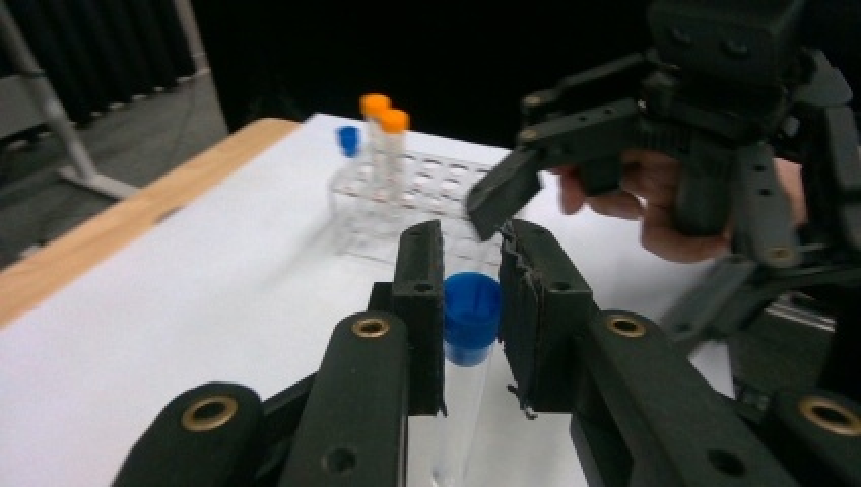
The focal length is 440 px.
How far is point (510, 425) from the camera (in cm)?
27.5
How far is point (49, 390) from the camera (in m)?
0.29
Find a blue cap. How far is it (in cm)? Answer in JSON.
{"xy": [470, 287], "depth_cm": 9.3}
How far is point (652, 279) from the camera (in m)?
0.38
